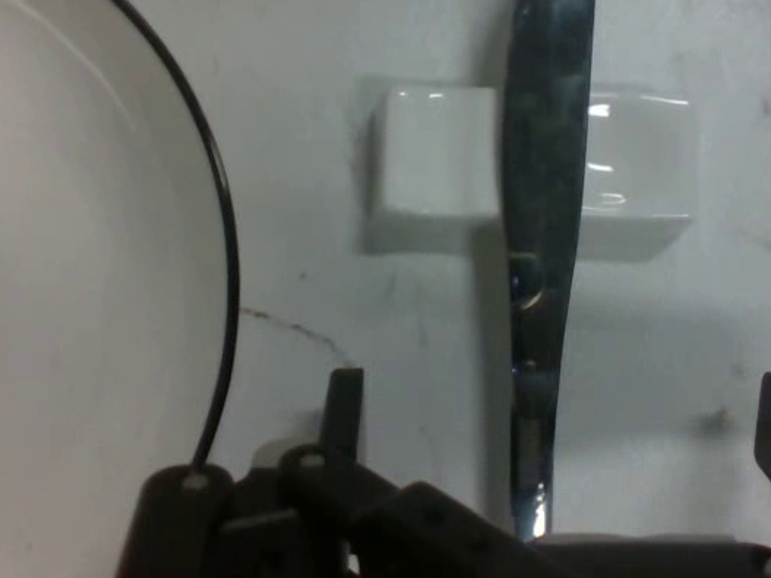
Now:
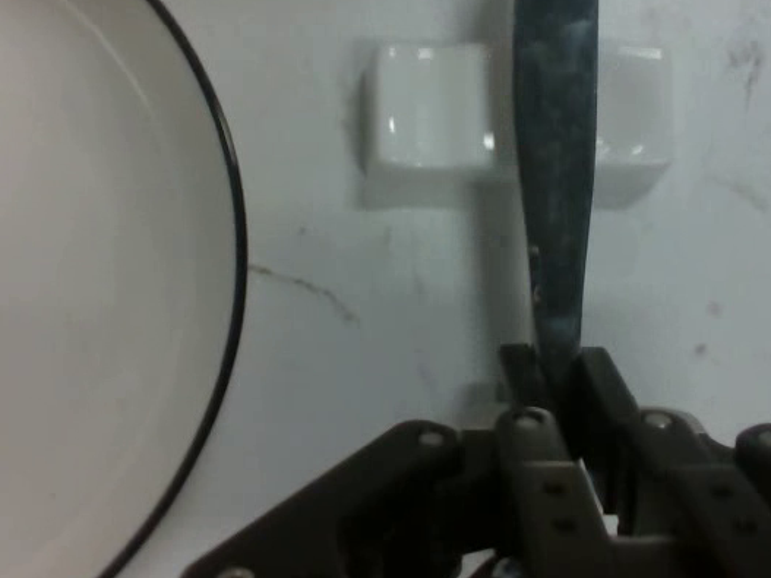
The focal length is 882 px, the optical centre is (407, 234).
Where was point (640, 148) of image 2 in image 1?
[660, 200]
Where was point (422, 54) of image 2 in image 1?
[433, 96]
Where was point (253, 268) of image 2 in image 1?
[248, 312]
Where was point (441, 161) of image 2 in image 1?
[448, 208]
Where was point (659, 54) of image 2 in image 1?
[685, 101]
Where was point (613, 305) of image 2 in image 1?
[628, 364]
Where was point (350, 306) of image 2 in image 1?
[349, 355]
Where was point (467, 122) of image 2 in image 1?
[476, 168]
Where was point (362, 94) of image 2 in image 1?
[371, 133]
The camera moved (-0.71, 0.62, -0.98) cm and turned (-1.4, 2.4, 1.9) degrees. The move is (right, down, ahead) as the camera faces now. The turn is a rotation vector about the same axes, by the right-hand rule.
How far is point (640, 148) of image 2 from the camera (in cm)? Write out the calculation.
In image 1: (660, 200)
Lens distortion: small
With the camera's turn undone = (660, 200) rotated by (1.4, -2.4, -1.9) degrees = (619, 171)
Shift in y = 171 - 148 = 23 px
Pixels from centre = 171 - 234 = -63 px
Depth = (focal length × move down - pixels from centre × move ahead) / shift = (882 × 0.62 - (-63) × (-0.98)) / 23 = (546.84 - 61.74) / 23 = 485.1 / 23 = 21.1 cm
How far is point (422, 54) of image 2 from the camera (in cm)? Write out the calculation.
In image 1: (433, 96)
Lens distortion: small
With the camera's turn undone = (433, 96) rotated by (1.4, -2.4, -1.9) degrees = (391, 74)
Shift in x = 391 - 422 = -31 px
Pixels from centre = 391 - 407 = -16 px
Depth = (focal length × move right - pixels from centre × move ahead) / shift = (882 × (-0.71) - (-16) × (-0.98)) / (-31) = (-626.22 - 15.68) / (-31) = -641.9 / (-31) = 20.7 cm
